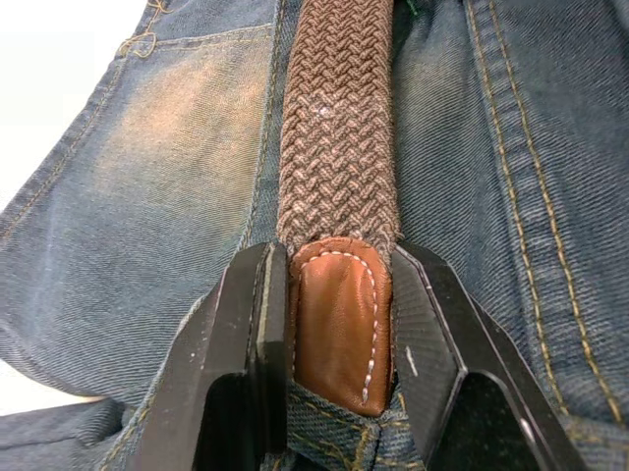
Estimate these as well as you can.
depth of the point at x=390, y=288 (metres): 0.09
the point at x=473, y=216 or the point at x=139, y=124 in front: point at x=473, y=216
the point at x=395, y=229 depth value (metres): 0.09
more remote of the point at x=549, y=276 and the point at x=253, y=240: point at x=253, y=240
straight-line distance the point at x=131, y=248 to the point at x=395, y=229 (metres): 0.09
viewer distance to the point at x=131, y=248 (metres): 0.13
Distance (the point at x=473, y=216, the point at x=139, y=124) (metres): 0.14
